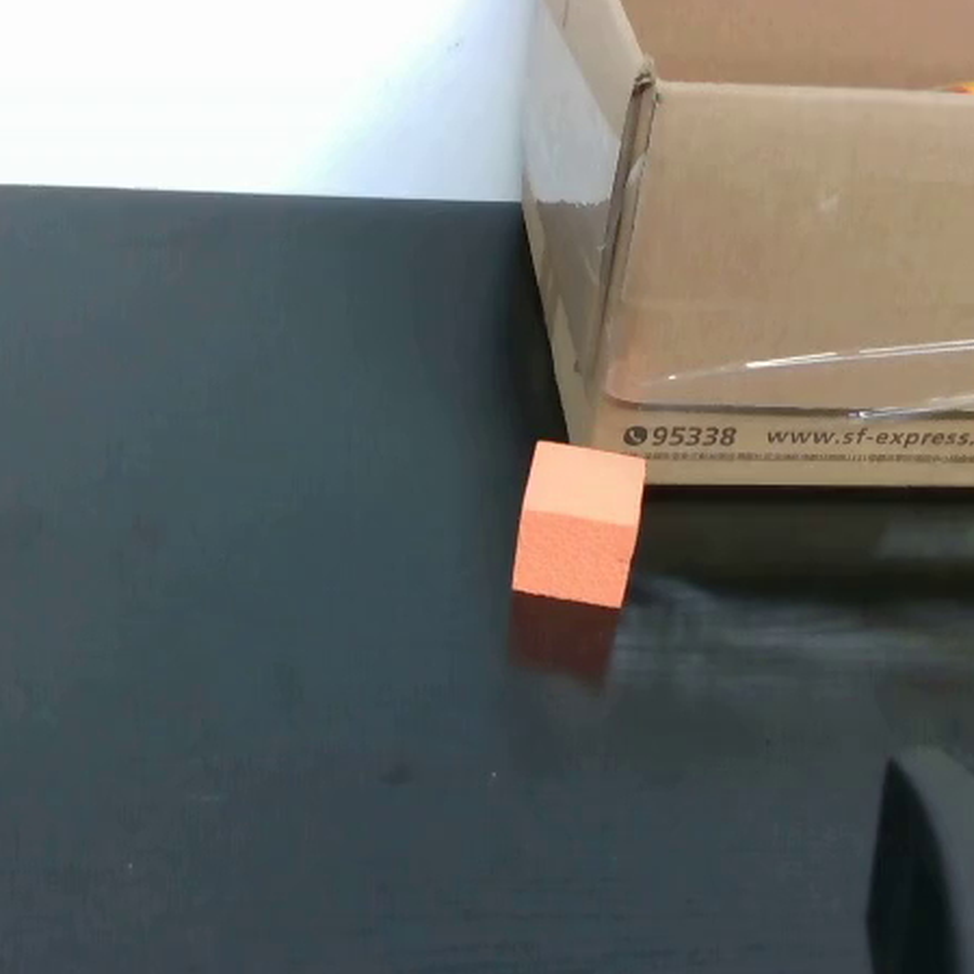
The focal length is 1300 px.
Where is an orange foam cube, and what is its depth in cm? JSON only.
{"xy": [581, 509], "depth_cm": 41.7}
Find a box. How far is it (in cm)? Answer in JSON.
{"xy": [827, 271], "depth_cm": 41.7}
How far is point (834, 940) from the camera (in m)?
0.346
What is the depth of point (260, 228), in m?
0.602
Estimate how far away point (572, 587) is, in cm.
43.3
